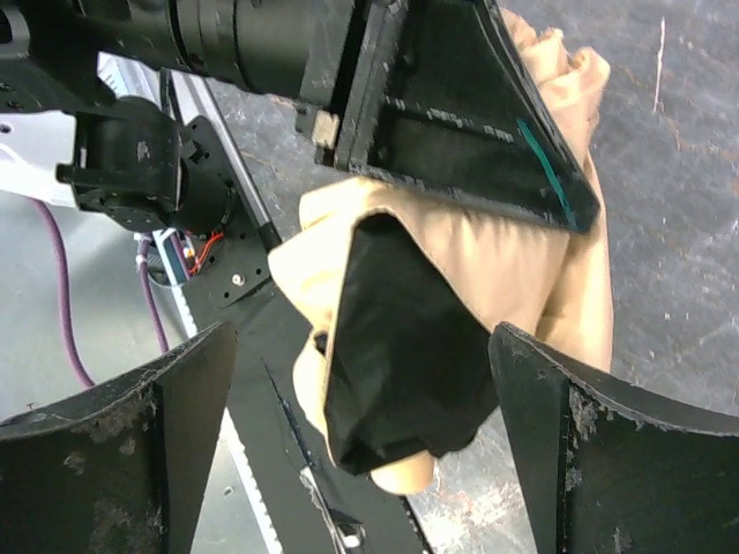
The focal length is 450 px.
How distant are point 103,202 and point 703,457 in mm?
359

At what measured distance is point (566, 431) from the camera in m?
0.093

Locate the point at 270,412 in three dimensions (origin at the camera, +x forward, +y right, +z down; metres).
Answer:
(0.388, -0.083, 0.115)

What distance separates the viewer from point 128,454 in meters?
0.082

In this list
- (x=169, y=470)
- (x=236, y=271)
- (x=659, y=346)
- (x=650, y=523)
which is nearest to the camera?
(x=650, y=523)

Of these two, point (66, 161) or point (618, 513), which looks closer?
point (618, 513)

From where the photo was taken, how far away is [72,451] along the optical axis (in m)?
0.067

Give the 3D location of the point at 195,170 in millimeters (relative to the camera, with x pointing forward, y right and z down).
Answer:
(392, -149, -94)

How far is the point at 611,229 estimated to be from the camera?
30.6cm

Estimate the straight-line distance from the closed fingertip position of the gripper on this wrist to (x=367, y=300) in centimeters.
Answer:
1.1

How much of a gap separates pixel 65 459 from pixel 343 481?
1.048 feet

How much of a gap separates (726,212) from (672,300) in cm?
6.4

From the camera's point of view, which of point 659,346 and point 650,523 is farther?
point 659,346

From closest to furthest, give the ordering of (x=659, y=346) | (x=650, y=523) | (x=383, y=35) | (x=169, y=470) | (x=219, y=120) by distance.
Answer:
(x=650, y=523) < (x=169, y=470) < (x=383, y=35) < (x=659, y=346) < (x=219, y=120)

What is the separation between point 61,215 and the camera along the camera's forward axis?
1.784 ft

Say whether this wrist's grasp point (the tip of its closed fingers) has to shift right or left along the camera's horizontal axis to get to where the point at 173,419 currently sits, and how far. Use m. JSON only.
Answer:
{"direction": "left", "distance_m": 0.042}

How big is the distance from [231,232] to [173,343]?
0.126m

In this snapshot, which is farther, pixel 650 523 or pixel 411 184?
pixel 411 184

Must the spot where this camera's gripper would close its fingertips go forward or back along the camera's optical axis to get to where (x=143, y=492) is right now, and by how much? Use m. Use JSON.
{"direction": "back", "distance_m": 0.061}

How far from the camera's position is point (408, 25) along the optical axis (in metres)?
0.134

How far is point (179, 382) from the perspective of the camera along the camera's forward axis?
10.5 cm

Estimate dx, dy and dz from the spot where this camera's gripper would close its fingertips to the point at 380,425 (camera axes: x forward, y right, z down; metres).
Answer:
(0.005, 0.007, 0.032)

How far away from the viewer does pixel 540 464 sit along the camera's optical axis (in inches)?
4.22

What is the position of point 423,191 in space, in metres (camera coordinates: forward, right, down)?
(0.143, 0.018, -0.028)

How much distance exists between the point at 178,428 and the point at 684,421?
0.327 feet

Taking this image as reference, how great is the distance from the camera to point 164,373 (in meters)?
0.100

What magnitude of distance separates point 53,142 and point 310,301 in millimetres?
247
